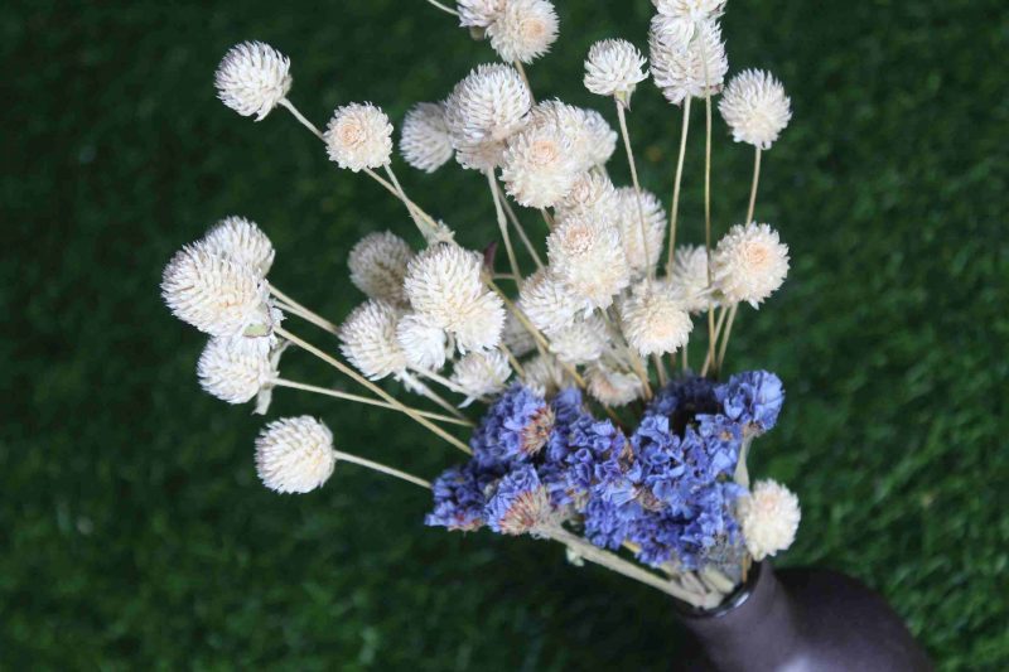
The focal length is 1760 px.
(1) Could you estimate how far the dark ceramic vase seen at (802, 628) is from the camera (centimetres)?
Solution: Roughly 53.2 centimetres.
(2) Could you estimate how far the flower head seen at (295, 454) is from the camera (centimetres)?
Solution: Roughly 45.5 centimetres.
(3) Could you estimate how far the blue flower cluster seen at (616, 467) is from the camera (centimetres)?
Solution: Roughly 44.7 centimetres.
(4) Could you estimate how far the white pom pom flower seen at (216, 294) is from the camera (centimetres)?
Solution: Roughly 41.7 centimetres.
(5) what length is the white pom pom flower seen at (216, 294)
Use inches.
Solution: Around 1.1 inches, longest side.
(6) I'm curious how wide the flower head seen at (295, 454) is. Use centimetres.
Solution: Roughly 2.1 centimetres.
